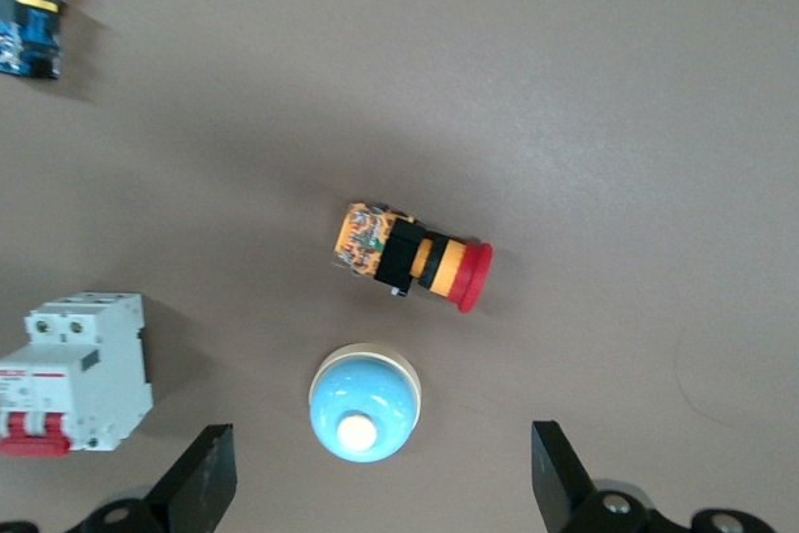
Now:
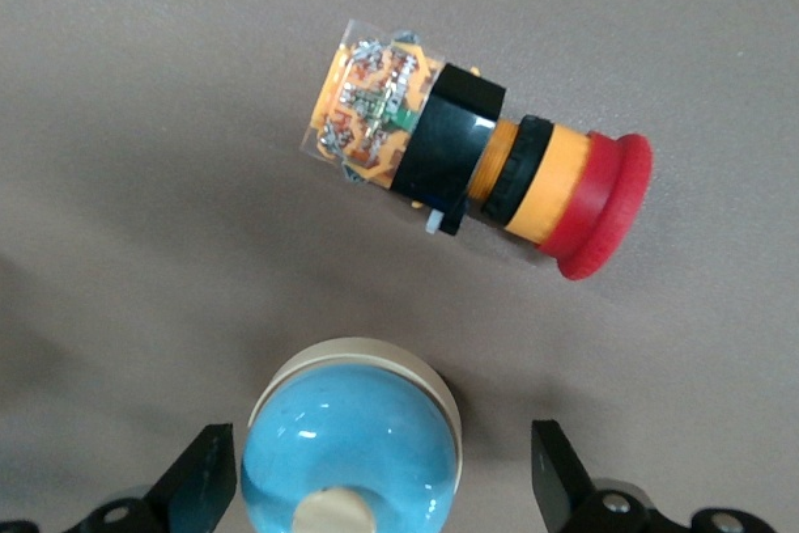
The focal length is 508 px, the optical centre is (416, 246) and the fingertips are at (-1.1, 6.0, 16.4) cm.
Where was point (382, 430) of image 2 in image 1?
[378, 389]
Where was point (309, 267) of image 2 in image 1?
[336, 311]
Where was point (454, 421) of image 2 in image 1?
[415, 382]
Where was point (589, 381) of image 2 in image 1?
[480, 359]
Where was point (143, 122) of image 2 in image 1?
[249, 242]
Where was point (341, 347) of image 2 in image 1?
[355, 349]
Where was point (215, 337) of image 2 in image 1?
[289, 346]
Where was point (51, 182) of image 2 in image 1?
[203, 273]
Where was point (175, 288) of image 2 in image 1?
[268, 323]
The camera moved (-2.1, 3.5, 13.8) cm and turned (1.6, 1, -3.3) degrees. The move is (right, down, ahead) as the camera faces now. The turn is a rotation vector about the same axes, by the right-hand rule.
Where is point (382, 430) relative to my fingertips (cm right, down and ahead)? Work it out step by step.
In image 1: (378, 389)
Lens distortion: small
With the camera's turn undone = (378, 389) rotated by (-1.6, -1, 3.3) degrees = (360, 402)
Disparity in y = 402 - 430 = -28 px
Pixels from centre = 402 - 246 = 156 px
Depth = (focal length * move down - pixels from centre * move ahead) / disparity = (508 * 3.5 - 156 * 13.8) / (-28) = (1778 - 2152.8) / (-28) = -374.8 / (-28) = 13.4 cm
Right of the camera = (x - centre x) * depth / focal length = (382 - 416) * 13.4 / 508 = -0.9 cm
Down from the camera = (y - centre y) * depth / focal length = (430 - 246) * 13.4 / 508 = 4.9 cm
Offset = (right, down, depth) - fingertips = (-0.9, 4.9, 13.4) - (-1.1, 6.0, 16.4) = (0.2, -1.1, -3.0) cm
Between the fingers? maybe
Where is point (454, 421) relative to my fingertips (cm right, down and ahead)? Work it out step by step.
In image 1: (415, 382)
Lens distortion: small
With the camera's turn undone = (415, 382) rotated by (-1.6, -1, 3.3) degrees = (398, 397)
Disparity in x = 398 - 454 = -56 px
Pixels from centre = 398 - 416 = -18 px
Depth = (focal length * move right - pixels from centre * move ahead) / disparity = (508 * (-2.1) - (-18) * 13.8) / (-56) = (-1066.8 - (-248.4)) / (-56) = -818.4 / (-56) = 14.6 cm
Right of the camera = (x - centre x) * depth / focal length = (454 - 416) * 14.6 / 508 = 1.1 cm
Down from the camera = (y - centre y) * depth / focal length = (421 - 246) * 14.6 / 508 = 5.0 cm
Offset = (right, down, depth) - fingertips = (1.1, 5.0, 14.6) - (-1.1, 6.0, 16.4) = (2.2, -1.0, -1.8) cm
Between the fingers? maybe
